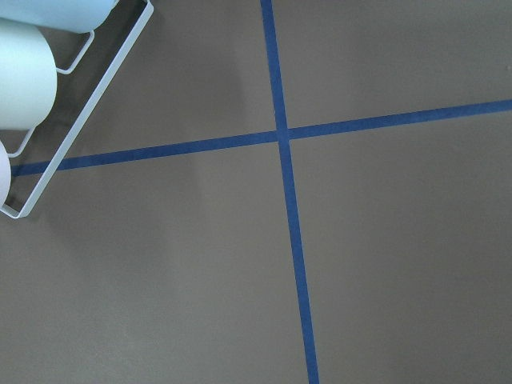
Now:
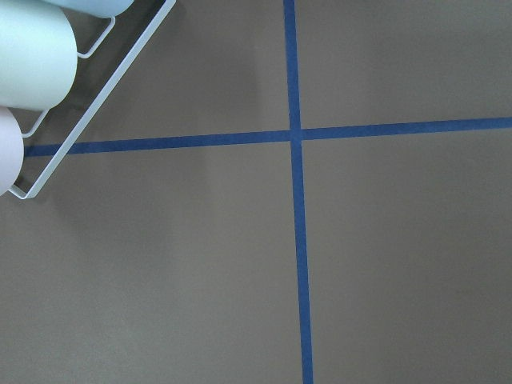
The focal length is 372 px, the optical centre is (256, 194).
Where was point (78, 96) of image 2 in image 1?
[63, 112]
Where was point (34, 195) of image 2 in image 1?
[26, 214]
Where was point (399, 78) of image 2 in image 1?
[382, 71]
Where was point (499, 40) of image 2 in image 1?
[479, 25]
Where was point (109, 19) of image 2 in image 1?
[88, 33]
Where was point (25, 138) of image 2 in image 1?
[12, 158]
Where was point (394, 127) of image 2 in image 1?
[381, 120]
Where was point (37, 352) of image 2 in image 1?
[41, 370]
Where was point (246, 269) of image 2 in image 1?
[244, 272]
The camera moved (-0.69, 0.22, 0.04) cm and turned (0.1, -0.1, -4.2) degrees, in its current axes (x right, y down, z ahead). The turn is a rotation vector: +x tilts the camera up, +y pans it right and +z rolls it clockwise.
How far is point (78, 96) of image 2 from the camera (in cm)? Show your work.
In image 1: (63, 112)
Lens distortion: small
Without the rotation = (63, 112) rotated by (-0.1, 0.1, 4.2) degrees = (70, 99)
Shift in x = 70 − 78 = -8 px, too small to triangulate
Depth by eye ≈ 33.2 cm
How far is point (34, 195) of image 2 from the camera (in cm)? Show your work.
In image 1: (26, 214)
Lens distortion: small
Without the rotation = (26, 214) rotated by (-0.1, 0.1, 4.2) degrees = (26, 198)
Shift in x = 26 − 34 = -8 px, too small to triangulate
Depth by eye ≈ 33.6 cm
